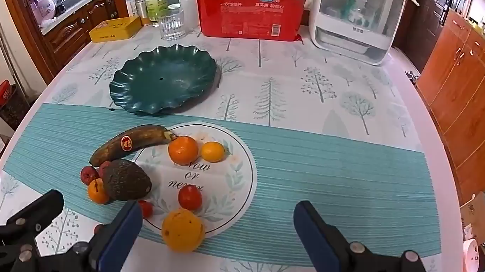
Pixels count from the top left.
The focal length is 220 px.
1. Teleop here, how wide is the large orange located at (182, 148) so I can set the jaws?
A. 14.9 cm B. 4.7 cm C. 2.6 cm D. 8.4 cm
B
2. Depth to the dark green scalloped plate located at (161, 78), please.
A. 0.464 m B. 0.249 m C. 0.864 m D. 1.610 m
A
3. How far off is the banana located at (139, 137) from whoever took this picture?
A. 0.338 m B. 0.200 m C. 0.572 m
A
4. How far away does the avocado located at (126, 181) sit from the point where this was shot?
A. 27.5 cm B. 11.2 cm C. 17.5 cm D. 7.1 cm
A
